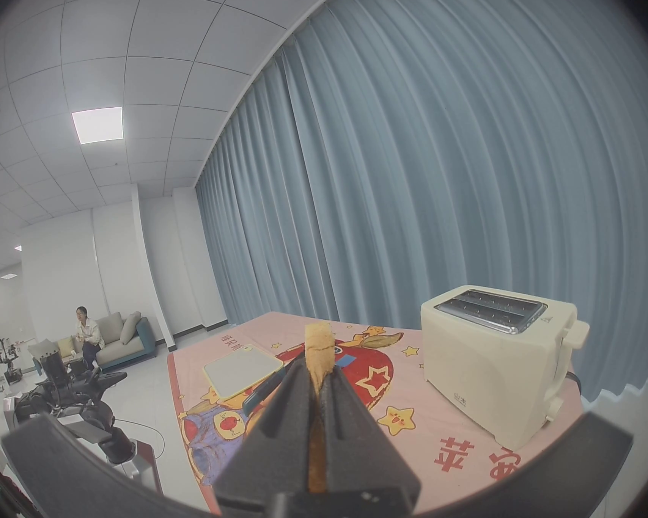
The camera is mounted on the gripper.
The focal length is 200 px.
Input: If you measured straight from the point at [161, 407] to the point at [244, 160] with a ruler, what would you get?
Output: Approx. 2599 mm
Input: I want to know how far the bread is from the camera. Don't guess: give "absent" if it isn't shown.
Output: Approx. 83 mm
